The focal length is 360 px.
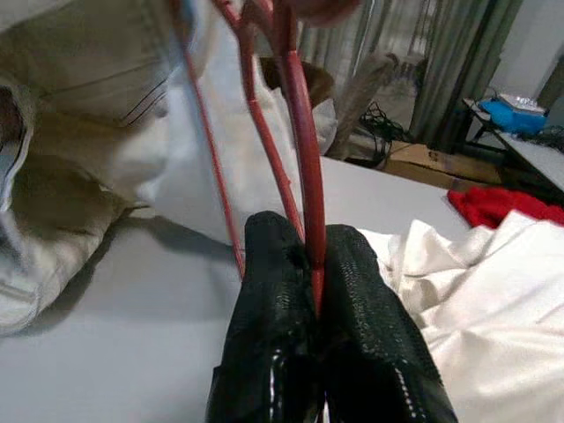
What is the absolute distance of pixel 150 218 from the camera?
404mm

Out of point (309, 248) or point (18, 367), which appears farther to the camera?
point (18, 367)

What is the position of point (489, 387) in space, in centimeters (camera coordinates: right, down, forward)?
(11.2, 9.5, 19.2)

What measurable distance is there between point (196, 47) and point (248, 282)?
8.43 inches

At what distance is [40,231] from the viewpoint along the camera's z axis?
0.275 meters

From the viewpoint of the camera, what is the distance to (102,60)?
23.2cm

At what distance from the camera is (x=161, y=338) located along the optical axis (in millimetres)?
275

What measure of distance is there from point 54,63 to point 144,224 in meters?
0.198

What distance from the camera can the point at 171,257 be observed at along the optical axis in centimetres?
35.8

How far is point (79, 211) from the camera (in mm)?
320

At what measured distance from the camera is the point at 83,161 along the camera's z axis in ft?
0.950

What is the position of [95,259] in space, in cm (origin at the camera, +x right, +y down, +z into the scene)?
(-17.2, 4.7, 33.2)

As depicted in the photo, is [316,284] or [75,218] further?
[75,218]

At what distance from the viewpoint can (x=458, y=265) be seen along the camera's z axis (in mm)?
305

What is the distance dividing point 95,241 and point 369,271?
298 mm

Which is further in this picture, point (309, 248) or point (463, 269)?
point (463, 269)
